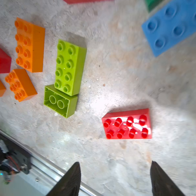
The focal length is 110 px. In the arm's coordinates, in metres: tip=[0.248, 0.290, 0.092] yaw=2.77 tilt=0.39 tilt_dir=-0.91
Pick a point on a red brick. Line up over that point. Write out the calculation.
Red brick: at (127, 124)
Going straight down, the gripper lands at: (129, 131)
Error right in the picture ~ -0.003 m
Error up in the picture ~ 0.007 m
Picture right, in the arm's axes = (cos(yaw), sin(yaw)) = (cos(2.77), sin(2.77)) = (-0.932, 0.363)
Picture up, in the arm's axes = (-sin(yaw), cos(yaw)) = (-0.363, -0.932)
Move = error right * picture right + error up * picture up = -0.003 * (-0.932, 0.363) + 0.007 * (-0.363, -0.932) = (0.000, -0.008) m
Target = tip + move = (0.248, 0.290) + (0.000, -0.008) = (0.248, 0.282) m
Distance to move = sqrt(0.000**2 + (-0.008)**2) = 0.008 m
Lined up before the move (within 0.02 m)? 0.008 < 0.02, so yes
